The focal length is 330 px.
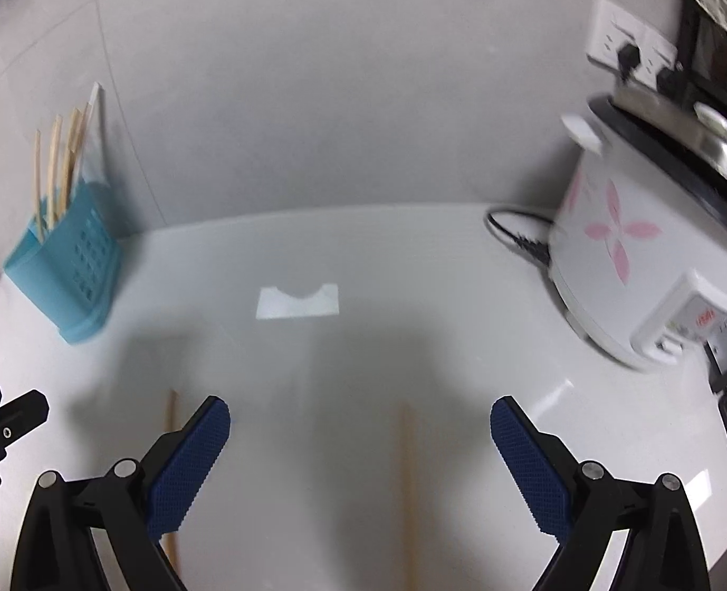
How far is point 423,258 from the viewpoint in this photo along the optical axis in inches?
13.33

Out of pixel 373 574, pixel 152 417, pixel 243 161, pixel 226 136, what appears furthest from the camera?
pixel 243 161

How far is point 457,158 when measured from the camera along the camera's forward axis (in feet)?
1.126

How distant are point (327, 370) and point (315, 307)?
66 millimetres

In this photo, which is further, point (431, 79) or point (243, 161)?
point (243, 161)

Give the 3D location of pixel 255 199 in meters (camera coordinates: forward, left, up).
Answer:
(0.366, 0.131, 0.117)

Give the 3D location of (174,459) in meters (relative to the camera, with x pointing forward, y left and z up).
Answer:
(0.068, 0.051, -0.043)

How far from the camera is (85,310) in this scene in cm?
25.4

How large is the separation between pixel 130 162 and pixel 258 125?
0.168 meters

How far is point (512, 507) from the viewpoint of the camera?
0.182 meters

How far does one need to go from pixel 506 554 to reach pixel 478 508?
4.6cm

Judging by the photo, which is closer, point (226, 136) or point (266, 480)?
point (266, 480)

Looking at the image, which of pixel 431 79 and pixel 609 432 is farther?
pixel 431 79

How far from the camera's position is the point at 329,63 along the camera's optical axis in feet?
0.822

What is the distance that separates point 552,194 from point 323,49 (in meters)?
0.346

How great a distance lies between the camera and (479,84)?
0.891ft

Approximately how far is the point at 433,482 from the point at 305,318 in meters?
0.176

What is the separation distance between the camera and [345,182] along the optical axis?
362 mm

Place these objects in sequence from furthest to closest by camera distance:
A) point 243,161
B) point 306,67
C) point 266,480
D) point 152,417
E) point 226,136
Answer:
point 243,161 > point 226,136 > point 306,67 > point 152,417 > point 266,480

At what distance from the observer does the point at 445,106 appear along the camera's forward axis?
0.293 metres

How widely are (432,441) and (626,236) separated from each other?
21.8 cm

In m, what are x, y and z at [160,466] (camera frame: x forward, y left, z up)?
(0.064, 0.053, -0.044)

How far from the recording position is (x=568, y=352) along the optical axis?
0.265 meters
